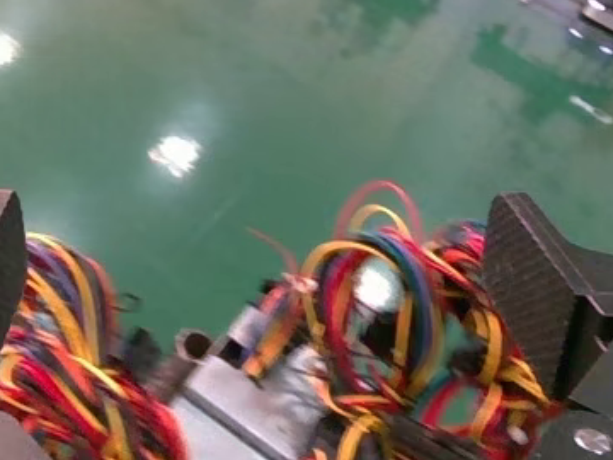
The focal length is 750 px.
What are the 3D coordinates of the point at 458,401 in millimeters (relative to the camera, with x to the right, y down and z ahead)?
(64, 73, 338)

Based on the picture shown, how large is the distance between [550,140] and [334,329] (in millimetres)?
2784

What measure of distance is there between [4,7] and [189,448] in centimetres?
230.8

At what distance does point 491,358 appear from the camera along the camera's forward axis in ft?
1.058

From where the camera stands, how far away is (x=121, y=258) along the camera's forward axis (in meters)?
1.695

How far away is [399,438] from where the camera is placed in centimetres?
31.6

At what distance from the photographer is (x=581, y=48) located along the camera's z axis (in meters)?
3.832

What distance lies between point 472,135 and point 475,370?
2.519 meters

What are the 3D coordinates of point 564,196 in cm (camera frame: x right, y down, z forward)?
(86.3, -11.9, 265.4)

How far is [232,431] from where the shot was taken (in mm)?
338

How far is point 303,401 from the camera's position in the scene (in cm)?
35.4

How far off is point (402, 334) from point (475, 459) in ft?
0.184

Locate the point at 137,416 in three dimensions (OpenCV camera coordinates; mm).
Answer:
(-66, 72, 286)

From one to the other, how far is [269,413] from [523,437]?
0.106 metres

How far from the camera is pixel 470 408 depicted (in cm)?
33.8

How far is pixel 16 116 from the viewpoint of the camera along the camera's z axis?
6.259ft

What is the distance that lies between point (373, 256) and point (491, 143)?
252.3 centimetres

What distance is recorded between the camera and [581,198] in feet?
8.785
